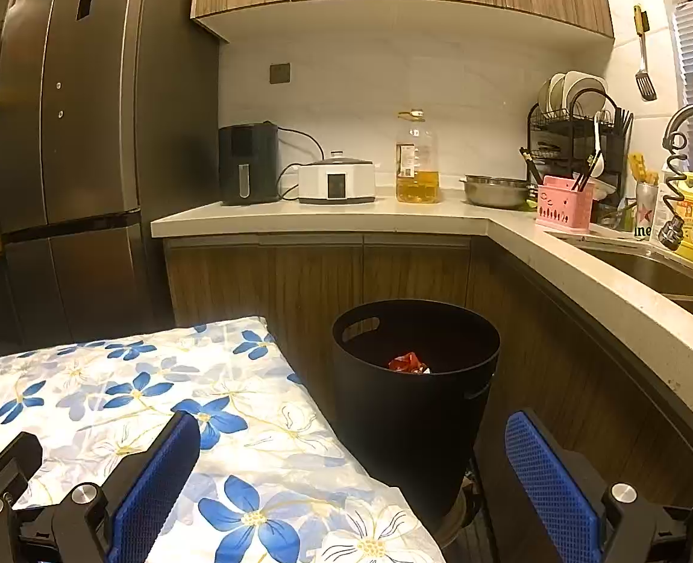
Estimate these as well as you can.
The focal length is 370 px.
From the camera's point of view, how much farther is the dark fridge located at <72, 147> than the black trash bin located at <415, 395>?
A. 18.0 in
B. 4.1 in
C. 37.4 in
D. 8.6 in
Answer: A. 18.0 in
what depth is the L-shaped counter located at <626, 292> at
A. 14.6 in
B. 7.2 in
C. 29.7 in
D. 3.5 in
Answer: A. 14.6 in
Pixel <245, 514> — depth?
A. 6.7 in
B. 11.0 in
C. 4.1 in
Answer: B. 11.0 in
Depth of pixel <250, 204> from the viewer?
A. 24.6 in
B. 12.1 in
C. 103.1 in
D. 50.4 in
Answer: D. 50.4 in
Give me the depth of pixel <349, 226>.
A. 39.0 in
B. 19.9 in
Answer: A. 39.0 in
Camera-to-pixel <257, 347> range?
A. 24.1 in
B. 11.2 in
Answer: A. 24.1 in
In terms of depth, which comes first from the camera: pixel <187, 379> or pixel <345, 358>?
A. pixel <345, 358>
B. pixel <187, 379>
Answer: A. pixel <345, 358>
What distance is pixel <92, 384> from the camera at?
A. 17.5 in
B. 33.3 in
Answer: A. 17.5 in
